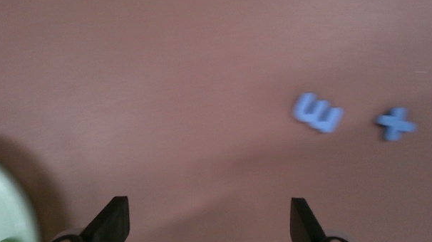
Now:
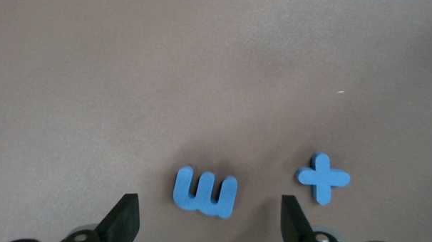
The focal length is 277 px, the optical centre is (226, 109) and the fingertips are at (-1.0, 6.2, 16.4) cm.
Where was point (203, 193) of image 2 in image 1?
[315, 112]
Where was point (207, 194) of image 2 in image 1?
[318, 113]
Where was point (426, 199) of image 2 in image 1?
out of view
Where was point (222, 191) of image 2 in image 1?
[329, 114]
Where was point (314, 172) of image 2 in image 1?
[391, 118]
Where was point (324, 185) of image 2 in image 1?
[397, 127]
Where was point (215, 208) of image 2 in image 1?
[322, 124]
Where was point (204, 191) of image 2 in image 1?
[317, 111]
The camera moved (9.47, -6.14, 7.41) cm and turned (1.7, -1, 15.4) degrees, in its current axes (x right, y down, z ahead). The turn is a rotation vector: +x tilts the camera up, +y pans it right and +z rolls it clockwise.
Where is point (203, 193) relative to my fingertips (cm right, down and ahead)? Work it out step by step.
In image 1: (315, 112)
Lens distortion: small
Without the rotation = (315, 112) rotated by (-1.7, 1, -15.4) degrees = (319, 96)
Disparity in x = 319 - 203 = 116 px
Pixels from centre = 319 - 226 = 93 px
Depth = (focal length · move right - pixels from centre · move ahead) / disparity = (277 · 9.47 - 93 · 7.41) / 116 = (2623.19 - 689.13) / 116 = 1934.06 / 116 = 16.7 cm
Right of the camera = (x - centre x) · depth / focal length = (203 - 226) · 16.7 / 277 = -1.4 cm
Down from the camera = (y - centre y) · depth / focal length = (193 - 109) · 16.7 / 277 = 5.1 cm
Offset = (right, down, depth) - fingertips = (-1.4, 5.1, 16.7) - (-1.0, 6.2, 16.4) = (-0.4, -1.1, 0.3) cm
If I closed now, would that point be between the fingertips? maybe
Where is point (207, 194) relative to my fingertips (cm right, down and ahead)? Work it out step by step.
In image 1: (318, 113)
Lens distortion: small
Without the rotation = (318, 113) rotated by (-1.7, 1, -15.4) degrees = (322, 96)
Disparity in x = 322 - 207 = 115 px
Pixels from centre = 322 - 226 = 96 px
Depth = (focal length · move right - pixels from centre · move ahead) / disparity = (277 · 9.47 - 96 · 7.41) / 115 = (2623.19 - 711.36) / 115 = 1911.83 / 115 = 16.6 cm
Right of the camera = (x - centre x) · depth / focal length = (207 - 226) · 16.6 / 277 = -1.1 cm
Down from the camera = (y - centre y) · depth / focal length = (194 - 109) · 16.6 / 277 = 5.1 cm
Offset = (right, down, depth) - fingertips = (-1.1, 5.1, 16.6) - (-1.0, 6.2, 16.4) = (-0.1, -1.1, 0.2) cm
If I closed now, would that point be between the fingertips? maybe
